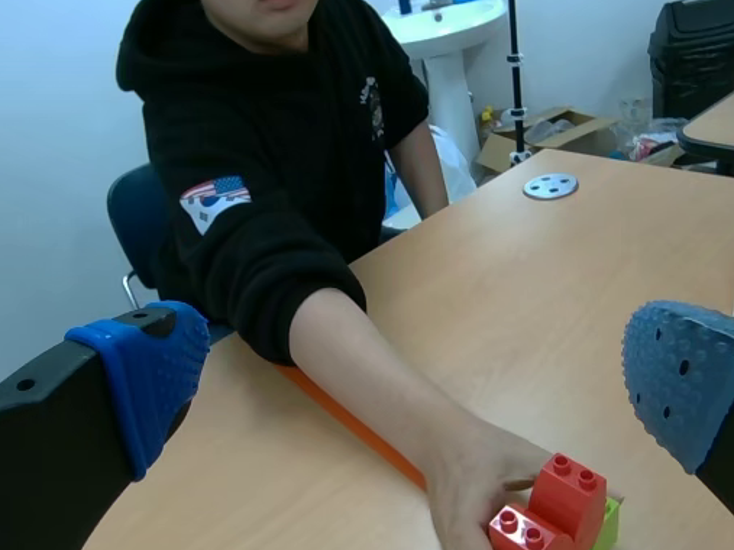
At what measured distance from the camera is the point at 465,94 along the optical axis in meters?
2.376

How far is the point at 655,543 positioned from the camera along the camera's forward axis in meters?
0.361

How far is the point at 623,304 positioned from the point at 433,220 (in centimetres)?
32.2

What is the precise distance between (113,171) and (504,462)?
0.935 meters

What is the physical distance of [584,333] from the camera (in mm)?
550

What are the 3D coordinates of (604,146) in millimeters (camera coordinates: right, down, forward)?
(891, -480, 2143)

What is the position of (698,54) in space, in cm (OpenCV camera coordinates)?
(122.1, -81.4, 210.3)

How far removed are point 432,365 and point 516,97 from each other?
1422mm

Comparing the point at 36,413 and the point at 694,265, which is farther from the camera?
the point at 694,265

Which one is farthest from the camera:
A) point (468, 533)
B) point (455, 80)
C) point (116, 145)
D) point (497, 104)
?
point (497, 104)

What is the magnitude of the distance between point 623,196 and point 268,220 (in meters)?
0.485

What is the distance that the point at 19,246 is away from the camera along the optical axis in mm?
934

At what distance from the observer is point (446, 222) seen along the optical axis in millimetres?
815

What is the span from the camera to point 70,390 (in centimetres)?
8.2

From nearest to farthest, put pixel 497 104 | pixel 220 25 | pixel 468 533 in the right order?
pixel 468 533 < pixel 220 25 < pixel 497 104

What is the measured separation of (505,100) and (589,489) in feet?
8.229

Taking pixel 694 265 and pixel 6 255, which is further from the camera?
pixel 6 255

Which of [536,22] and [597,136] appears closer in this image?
[597,136]

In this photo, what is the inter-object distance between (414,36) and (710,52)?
1.083 metres

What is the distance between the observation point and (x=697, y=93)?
2180mm

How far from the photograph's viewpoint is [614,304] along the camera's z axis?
0.577 metres

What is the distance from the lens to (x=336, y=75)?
760 mm

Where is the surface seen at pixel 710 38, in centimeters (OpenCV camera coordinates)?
(124.1, -85.6, 206.6)
